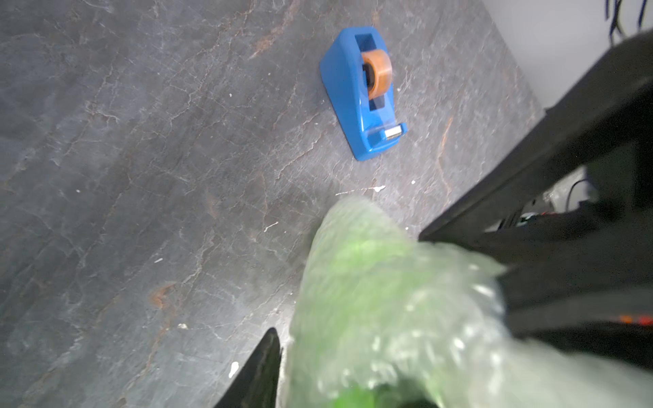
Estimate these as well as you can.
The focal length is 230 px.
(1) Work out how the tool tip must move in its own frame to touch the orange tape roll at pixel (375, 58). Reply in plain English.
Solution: Measured from the fingertips in the gripper's own frame, the orange tape roll at pixel (375, 58) lies 0.049 meters to the right, 0.107 meters up and 0.192 meters forward.
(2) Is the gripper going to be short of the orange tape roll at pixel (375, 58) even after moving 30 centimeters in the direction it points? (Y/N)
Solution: N.
